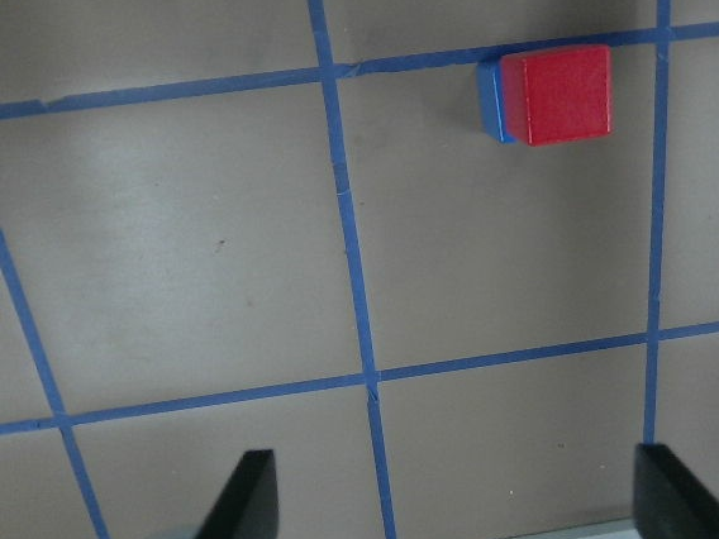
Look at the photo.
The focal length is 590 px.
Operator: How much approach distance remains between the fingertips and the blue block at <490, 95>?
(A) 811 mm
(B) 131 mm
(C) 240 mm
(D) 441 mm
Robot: C
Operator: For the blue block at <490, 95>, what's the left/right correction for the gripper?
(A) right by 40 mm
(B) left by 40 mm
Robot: A
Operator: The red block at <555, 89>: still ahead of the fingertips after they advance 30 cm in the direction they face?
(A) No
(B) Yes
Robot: A
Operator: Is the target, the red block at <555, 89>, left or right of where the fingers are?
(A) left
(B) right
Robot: B
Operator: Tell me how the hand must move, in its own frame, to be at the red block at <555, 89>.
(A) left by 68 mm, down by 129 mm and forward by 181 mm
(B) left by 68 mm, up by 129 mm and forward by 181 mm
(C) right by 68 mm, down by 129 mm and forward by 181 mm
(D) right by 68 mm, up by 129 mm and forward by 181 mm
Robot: D
